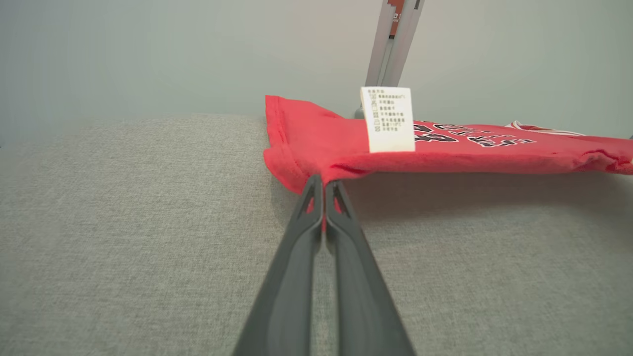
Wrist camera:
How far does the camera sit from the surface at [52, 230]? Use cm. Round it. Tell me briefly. It's about 15 cm away.
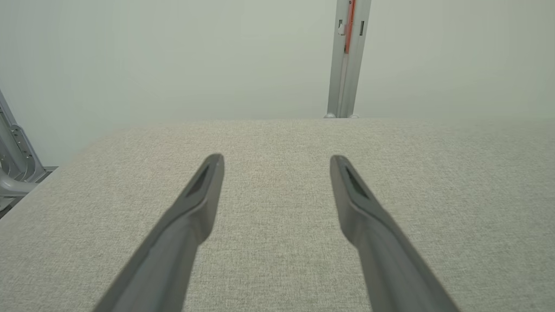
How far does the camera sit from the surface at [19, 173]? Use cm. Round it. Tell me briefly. It's about 84 cm away.
